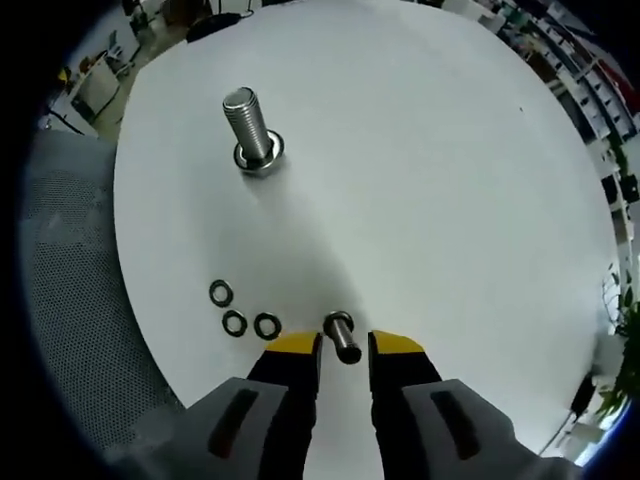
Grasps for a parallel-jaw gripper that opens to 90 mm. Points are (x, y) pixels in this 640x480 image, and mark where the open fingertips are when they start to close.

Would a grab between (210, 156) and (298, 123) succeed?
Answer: Yes

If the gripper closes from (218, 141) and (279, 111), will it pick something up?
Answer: Yes

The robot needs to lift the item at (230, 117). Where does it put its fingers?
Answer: [[222, 147], [282, 119]]

